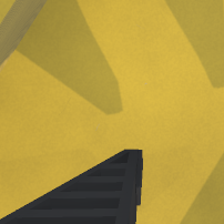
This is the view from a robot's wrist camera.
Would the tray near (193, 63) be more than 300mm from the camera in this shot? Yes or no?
No.
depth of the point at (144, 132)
Approximately 149mm.
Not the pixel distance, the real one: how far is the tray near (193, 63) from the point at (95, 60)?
Approximately 32mm.
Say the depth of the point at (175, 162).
Approximately 150mm.
